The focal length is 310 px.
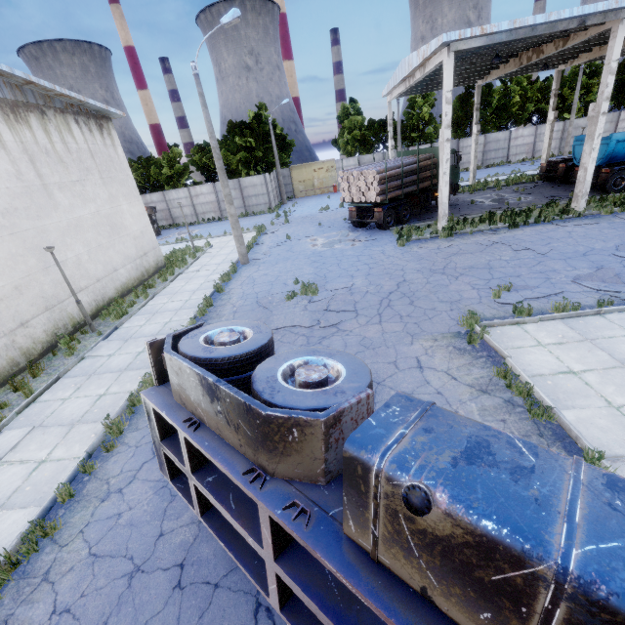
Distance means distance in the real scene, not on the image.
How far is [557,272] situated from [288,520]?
39.2 ft

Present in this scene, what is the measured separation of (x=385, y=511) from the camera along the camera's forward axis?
75.2 inches

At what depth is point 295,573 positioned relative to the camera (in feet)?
8.74

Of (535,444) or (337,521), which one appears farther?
(337,521)

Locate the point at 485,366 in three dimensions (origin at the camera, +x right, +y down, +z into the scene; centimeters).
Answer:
(384, 120, 693)

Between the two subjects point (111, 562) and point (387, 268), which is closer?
point (111, 562)

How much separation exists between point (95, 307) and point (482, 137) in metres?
43.7

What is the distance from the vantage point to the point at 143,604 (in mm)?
3979

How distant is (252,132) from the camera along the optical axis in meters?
35.3

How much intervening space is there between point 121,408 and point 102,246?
9.93 meters

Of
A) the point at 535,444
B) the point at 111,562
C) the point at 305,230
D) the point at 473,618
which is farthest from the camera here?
the point at 305,230

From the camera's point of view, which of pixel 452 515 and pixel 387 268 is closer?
pixel 452 515

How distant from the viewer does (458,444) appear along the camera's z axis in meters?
1.94

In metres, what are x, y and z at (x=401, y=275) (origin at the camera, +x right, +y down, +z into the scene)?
(3.51, -1.44, 12.27)

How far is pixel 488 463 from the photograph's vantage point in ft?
5.90

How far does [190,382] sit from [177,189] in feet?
115

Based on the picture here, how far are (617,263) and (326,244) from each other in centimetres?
1236

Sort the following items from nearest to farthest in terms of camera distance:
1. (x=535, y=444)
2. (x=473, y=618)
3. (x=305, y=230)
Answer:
1. (x=473, y=618)
2. (x=535, y=444)
3. (x=305, y=230)

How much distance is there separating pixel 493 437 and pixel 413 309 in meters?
8.06

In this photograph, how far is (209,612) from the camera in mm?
3805

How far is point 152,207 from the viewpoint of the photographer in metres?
29.2

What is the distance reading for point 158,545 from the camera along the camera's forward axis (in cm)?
460

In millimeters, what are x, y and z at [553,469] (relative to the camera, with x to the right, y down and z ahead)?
(1344, 875, 1745)
